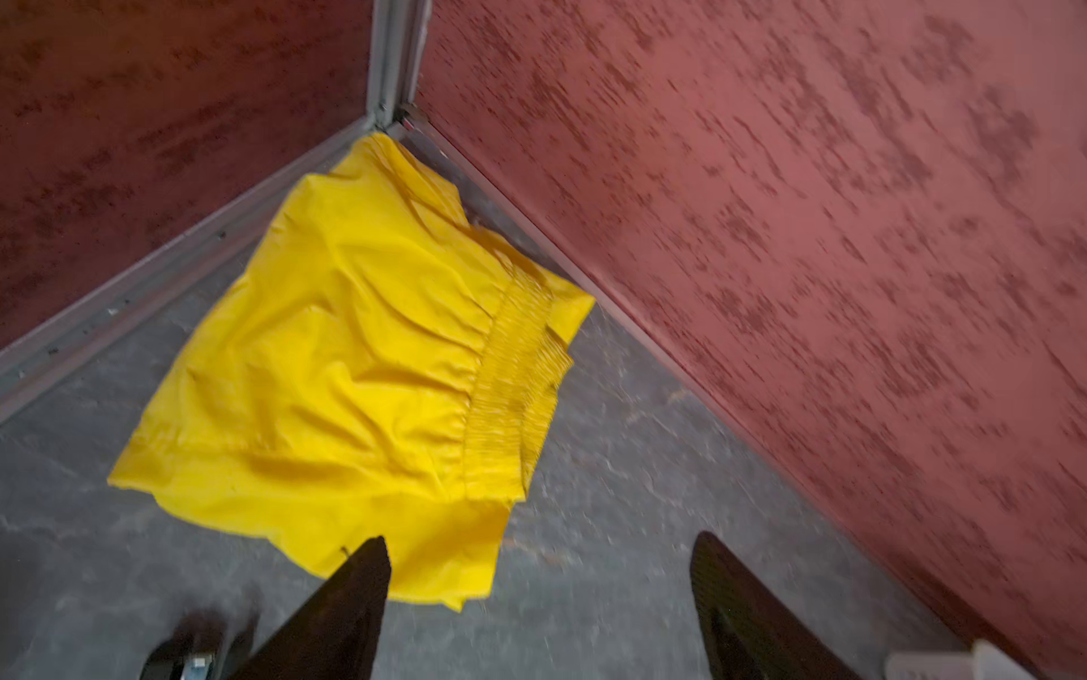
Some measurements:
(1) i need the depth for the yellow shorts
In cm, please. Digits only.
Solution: 30.4
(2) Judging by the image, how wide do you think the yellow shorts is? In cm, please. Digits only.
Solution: 26.1
